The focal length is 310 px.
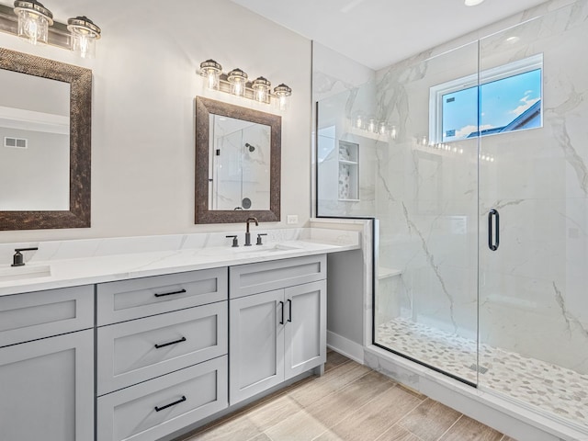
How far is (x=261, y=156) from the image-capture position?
2.49m

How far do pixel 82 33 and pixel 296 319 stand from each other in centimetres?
202

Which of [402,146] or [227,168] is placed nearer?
[227,168]

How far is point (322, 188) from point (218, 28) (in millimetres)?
1525

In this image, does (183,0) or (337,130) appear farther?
(337,130)

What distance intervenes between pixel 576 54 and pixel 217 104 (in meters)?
2.45

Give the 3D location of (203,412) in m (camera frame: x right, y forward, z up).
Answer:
(-0.46, 1.59, -0.98)

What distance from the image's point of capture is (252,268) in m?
1.76

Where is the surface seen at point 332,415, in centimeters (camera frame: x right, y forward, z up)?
(22, 179, -113)

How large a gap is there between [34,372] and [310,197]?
7.15 ft

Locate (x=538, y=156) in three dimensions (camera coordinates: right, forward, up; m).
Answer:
(1.73, 2.18, 0.45)

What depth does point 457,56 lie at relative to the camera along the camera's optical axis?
104 inches

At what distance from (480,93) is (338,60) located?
1383 mm

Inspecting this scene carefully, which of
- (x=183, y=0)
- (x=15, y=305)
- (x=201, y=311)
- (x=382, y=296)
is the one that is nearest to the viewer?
(x=15, y=305)

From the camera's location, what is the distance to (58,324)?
119 centimetres

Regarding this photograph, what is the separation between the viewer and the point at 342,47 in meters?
2.97

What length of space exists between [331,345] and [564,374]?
5.21 ft

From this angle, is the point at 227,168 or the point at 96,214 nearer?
the point at 96,214

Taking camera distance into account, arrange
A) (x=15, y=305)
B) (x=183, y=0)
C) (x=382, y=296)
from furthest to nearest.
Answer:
1. (x=382, y=296)
2. (x=183, y=0)
3. (x=15, y=305)

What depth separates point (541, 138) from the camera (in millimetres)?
2178

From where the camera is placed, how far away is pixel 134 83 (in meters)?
1.89

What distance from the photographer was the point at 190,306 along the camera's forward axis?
153 centimetres

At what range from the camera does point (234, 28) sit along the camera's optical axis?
2.33 m
